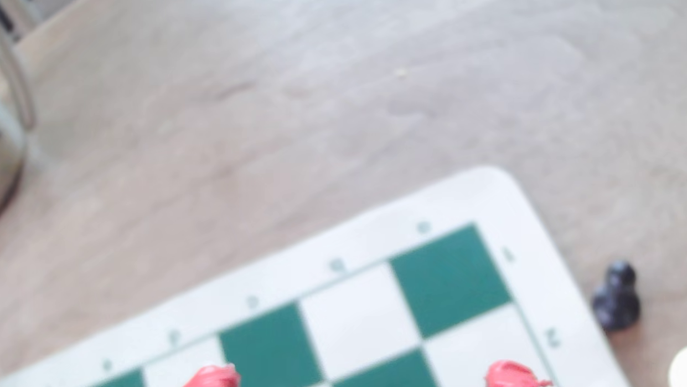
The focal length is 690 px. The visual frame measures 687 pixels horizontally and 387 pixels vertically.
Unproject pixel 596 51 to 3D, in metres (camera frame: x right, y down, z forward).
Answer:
(0.116, -0.068, 0.295)

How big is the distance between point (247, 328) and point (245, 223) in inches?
1.97

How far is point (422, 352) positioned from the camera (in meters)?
0.241

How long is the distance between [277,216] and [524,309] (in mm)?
112

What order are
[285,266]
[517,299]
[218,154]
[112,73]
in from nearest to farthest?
[517,299], [285,266], [218,154], [112,73]

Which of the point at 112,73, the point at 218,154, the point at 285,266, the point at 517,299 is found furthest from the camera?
the point at 112,73

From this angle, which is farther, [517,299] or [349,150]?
[349,150]

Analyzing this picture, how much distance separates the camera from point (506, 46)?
31.0cm

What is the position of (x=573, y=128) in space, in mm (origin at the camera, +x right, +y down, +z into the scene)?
(96, -28, 275)

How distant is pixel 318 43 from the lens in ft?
1.125

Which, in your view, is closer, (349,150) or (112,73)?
(349,150)

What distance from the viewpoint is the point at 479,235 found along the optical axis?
10.23 inches

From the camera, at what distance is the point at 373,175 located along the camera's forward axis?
28.9cm

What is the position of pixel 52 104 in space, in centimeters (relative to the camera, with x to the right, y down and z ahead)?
(-18.8, -6.0, 38.9)

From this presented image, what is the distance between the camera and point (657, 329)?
0.724ft

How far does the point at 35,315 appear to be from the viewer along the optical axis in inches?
11.93

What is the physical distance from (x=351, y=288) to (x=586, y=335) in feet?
0.297

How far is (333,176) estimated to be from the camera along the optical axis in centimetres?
29.4

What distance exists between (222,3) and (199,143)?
0.357 ft

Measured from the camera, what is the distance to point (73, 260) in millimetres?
314

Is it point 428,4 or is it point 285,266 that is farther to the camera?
point 428,4

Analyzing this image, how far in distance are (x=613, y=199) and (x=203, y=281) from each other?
0.172m

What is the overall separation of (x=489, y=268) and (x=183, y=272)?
0.131m
